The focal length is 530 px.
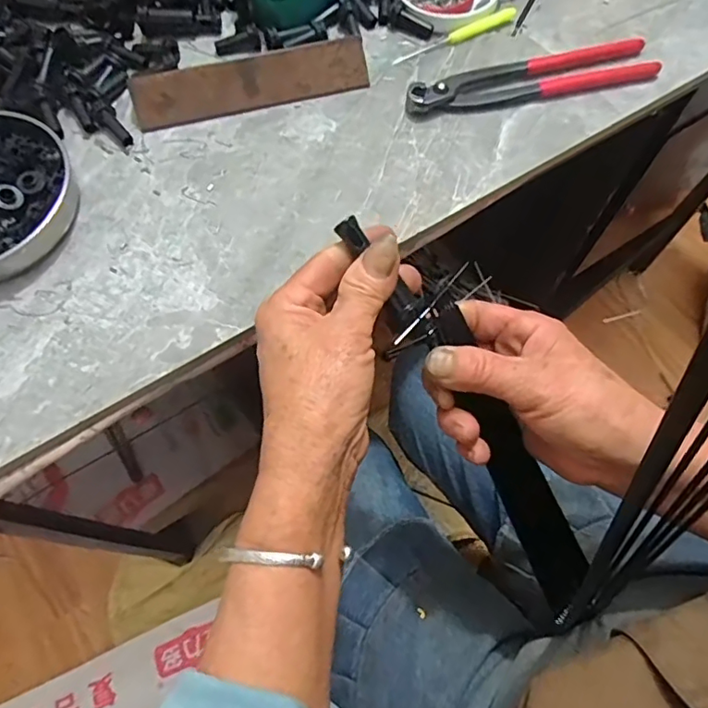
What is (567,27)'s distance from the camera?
1.515 feet

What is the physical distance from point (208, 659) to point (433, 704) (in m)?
0.236

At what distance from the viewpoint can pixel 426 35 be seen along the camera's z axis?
45.4 cm

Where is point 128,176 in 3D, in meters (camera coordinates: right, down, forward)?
(-0.170, -0.134, 0.402)

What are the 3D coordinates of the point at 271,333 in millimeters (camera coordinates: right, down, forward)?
(-40, -10, 259)

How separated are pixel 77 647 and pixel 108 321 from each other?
910mm

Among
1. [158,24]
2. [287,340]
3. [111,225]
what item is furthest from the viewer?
[158,24]

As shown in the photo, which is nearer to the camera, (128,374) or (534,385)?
(534,385)

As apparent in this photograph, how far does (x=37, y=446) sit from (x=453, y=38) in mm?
442

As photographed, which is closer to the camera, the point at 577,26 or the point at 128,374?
the point at 128,374

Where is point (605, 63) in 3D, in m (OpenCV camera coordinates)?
(0.203, -0.234, 0.430)

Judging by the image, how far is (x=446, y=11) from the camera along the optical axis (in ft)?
1.461

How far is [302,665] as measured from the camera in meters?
0.217

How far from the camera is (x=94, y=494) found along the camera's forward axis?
1047 mm

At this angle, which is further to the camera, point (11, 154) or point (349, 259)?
point (11, 154)

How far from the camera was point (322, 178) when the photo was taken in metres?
0.394

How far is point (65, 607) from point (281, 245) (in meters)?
0.976

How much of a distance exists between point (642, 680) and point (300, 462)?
0.558 feet

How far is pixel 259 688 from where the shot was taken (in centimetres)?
20.7

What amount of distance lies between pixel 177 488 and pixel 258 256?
895 millimetres

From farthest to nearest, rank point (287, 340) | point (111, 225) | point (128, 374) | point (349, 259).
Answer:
point (111, 225) > point (128, 374) > point (349, 259) > point (287, 340)

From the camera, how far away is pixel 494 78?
0.422 meters

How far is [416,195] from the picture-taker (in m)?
0.386
